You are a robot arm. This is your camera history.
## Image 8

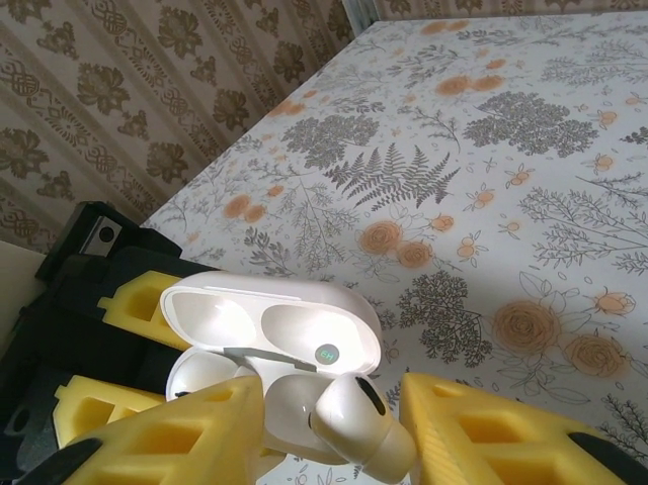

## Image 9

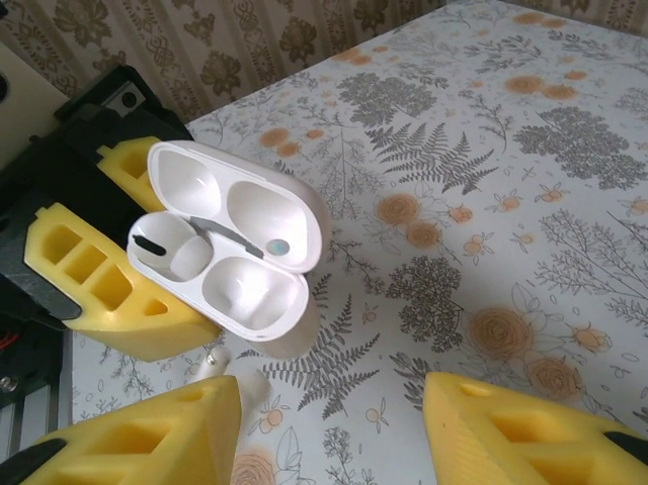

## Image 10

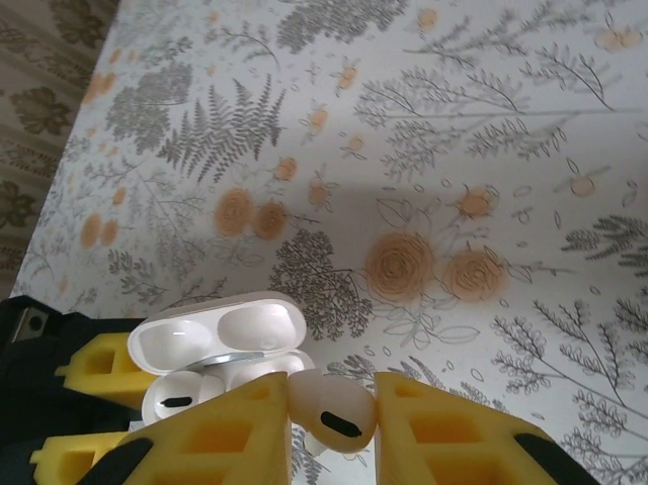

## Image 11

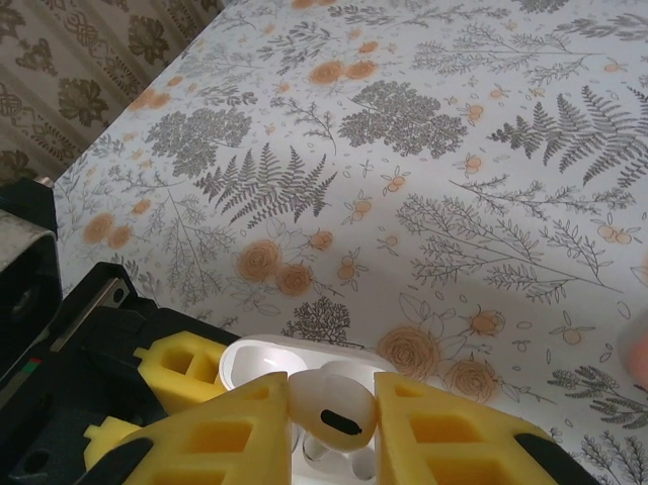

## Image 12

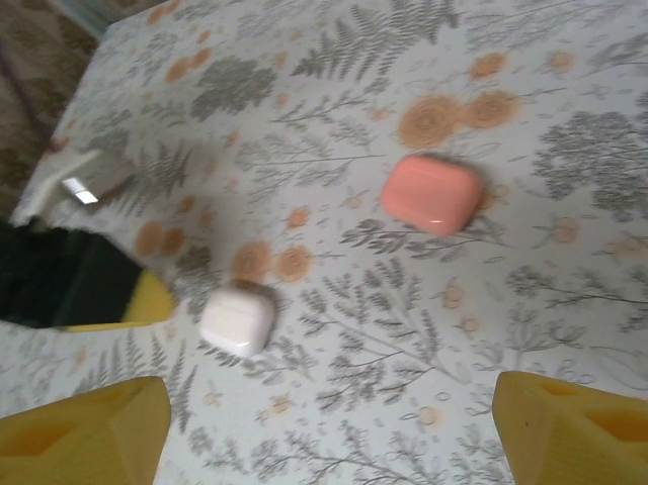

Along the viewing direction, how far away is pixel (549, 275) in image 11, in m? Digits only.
0.254
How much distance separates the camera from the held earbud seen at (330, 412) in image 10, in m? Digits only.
0.081
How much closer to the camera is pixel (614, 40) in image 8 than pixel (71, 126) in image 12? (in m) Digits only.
0.196
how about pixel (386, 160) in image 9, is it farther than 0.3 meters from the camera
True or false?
True.
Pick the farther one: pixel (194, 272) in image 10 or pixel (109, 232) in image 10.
pixel (109, 232) in image 10
